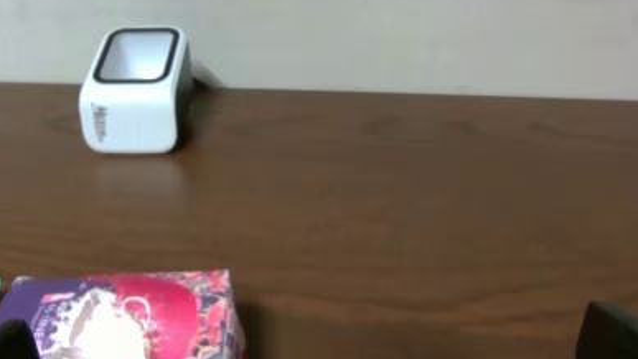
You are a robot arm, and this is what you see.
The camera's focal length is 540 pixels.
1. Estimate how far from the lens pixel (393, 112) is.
Approx. 56.0 cm
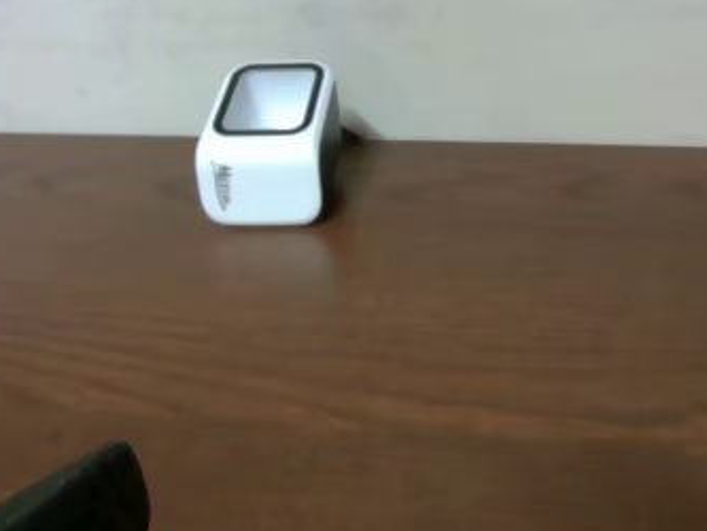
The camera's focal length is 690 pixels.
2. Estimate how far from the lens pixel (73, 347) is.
Approx. 42.3 cm
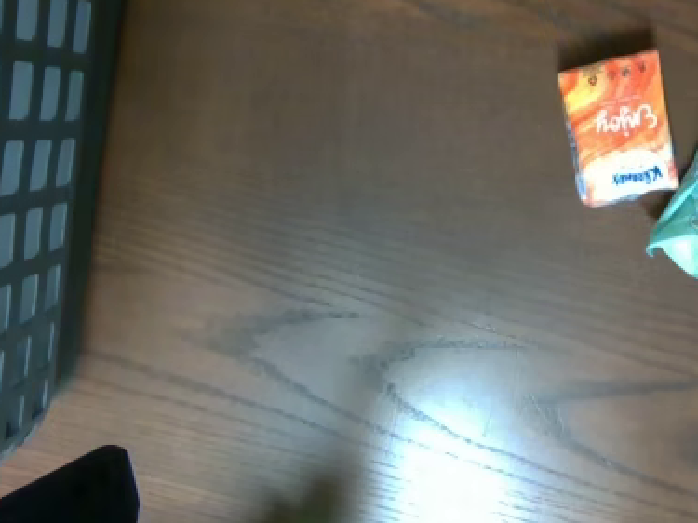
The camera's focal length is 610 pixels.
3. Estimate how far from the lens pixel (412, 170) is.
Approx. 36.4 cm
